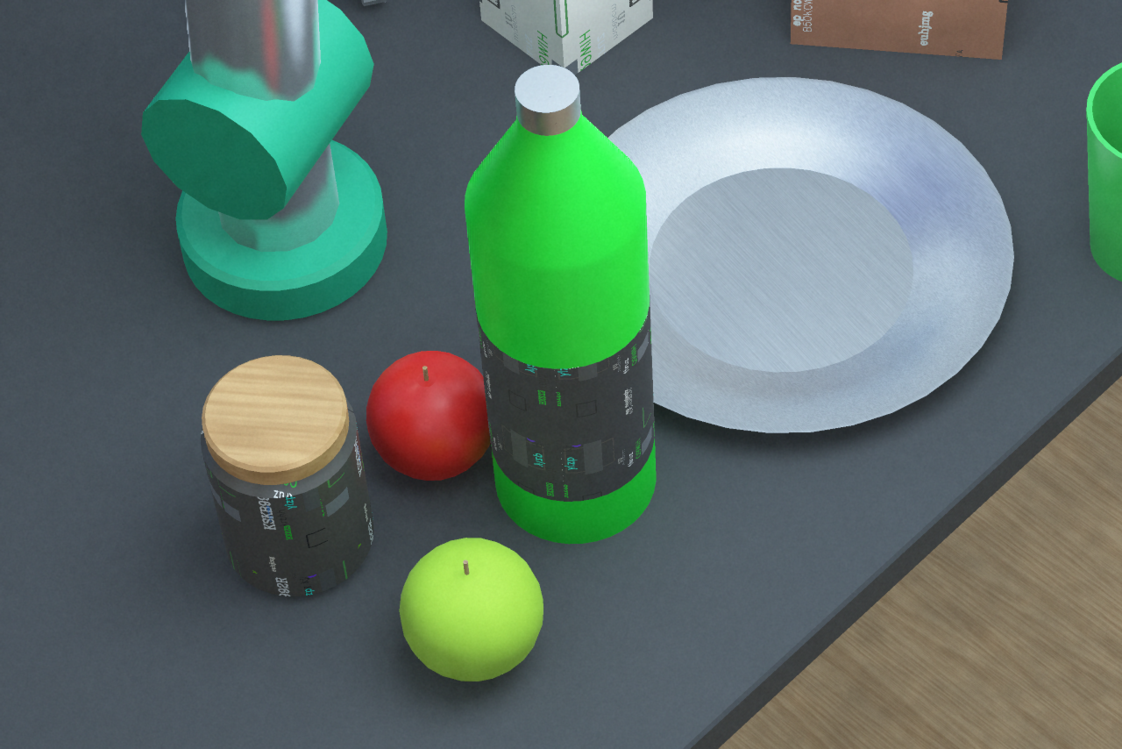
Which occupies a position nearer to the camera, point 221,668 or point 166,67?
point 221,668

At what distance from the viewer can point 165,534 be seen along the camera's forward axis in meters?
1.602

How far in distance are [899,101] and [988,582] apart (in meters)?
0.813

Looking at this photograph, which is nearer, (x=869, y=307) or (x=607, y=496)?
(x=607, y=496)

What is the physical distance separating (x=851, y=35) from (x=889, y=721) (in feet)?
2.626

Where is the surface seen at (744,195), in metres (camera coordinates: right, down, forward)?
(0.107, -0.105, 1.724)

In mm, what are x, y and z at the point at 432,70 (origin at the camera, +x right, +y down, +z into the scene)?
(-78, -185, 1801)

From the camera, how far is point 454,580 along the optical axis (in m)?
1.494

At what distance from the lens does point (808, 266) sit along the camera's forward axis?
1690mm

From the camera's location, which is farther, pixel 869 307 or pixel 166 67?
pixel 166 67

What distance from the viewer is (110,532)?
1.605 metres

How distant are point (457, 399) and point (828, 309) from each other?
0.234 metres

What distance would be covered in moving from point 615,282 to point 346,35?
275 millimetres

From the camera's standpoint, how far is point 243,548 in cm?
154.4

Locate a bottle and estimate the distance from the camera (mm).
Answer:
(564, 317), 1431 mm

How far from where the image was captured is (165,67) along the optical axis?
71.40 inches

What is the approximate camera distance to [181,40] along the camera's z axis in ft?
5.992

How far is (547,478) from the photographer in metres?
1.541
